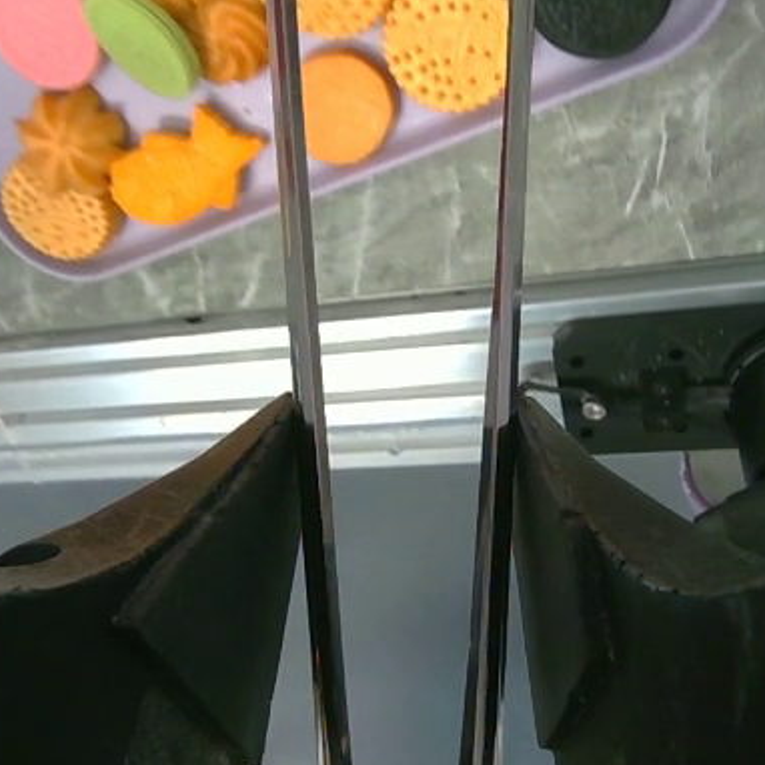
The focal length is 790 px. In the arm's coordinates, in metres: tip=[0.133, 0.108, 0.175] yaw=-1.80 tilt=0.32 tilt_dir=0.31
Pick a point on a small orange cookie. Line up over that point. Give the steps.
Small orange cookie: pixel (447, 19)
Where the gripper would land: (497, 124)
Gap right in the image ≈ -0.018 m
Gap up in the image ≈ 0.036 m
Image right, in the arm's axes = (cos(yaw), sin(yaw)) = (cos(-1.80), sin(-1.80)) = (-0.227, -0.974)
Image up, in the arm's axes = (-sin(yaw), cos(yaw)) = (0.974, -0.227)
Move = gap right * image right + gap up * image up = -0.018 * (-0.227, -0.974) + 0.036 * (0.974, -0.227) = (0.039, 0.009) m
New position = tip + move = (0.133, 0.108) + (0.039, 0.009) = (0.172, 0.117) m
Length of the move = sqrt(0.039^2 + 0.009^2) = 0.040 m
Already lined up (within 0.02 m)? 0.040 >= 0.02, so no
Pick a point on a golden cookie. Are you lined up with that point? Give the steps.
Golden cookie: pixel (73, 139)
Where the gripper would land: (497, 124)
Gap right in the image ≈ -0.160 m
Gap up in the image ≈ -0.011 m
Image right, in the arm's axes = (cos(yaw), sin(yaw)) = (cos(-1.80), sin(-1.80)) = (-0.227, -0.974)
Image up, in the arm's axes = (-sin(yaw), cos(yaw)) = (0.974, -0.227)
Move = gap right * image right + gap up * image up = -0.160 * (-0.227, -0.974) + (-0.011) * (0.974, -0.227) = (0.026, 0.158) m
New position = tip + move = (0.133, 0.108) + (0.026, 0.158) = (0.159, 0.266) m
Length of the move = sqrt(0.026^2 + 0.158^2) = 0.160 m
Lined up (within 0.02 m)? 0.160 >= 0.02, so no
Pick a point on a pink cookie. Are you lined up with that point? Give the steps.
Pink cookie: pixel (33, 11)
Where the gripper would land: (497, 124)
Gap right in the image ≈ -0.169 m
Gap up in the image ≈ 0.033 m
Image right, in the arm's axes = (cos(yaw), sin(yaw)) = (cos(-1.80), sin(-1.80)) = (-0.227, -0.974)
Image up, in the arm's axes = (-sin(yaw), cos(yaw)) = (0.974, -0.227)
Move = gap right * image right + gap up * image up = -0.169 * (-0.227, -0.974) + 0.033 * (0.974, -0.227) = (0.071, 0.157) m
New position = tip + move = (0.133, 0.108) + (0.071, 0.157) = (0.204, 0.265) m
Length of the move = sqrt(0.071^2 + 0.157^2) = 0.172 m
Lined up (within 0.02 m)? 0.172 >= 0.02, so no
